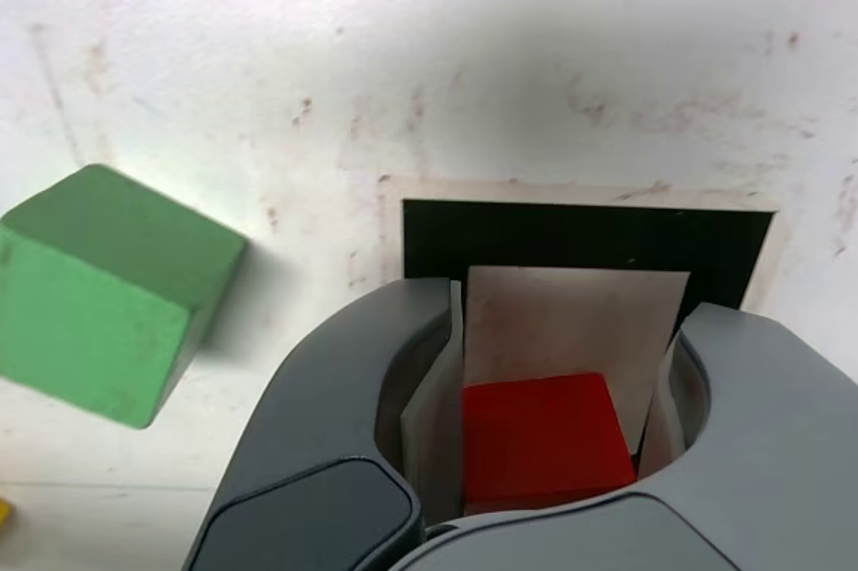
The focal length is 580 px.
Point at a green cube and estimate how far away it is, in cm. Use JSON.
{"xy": [106, 279], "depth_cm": 11.9}
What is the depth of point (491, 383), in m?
0.182
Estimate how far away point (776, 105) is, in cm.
13.7
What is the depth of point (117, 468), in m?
0.207
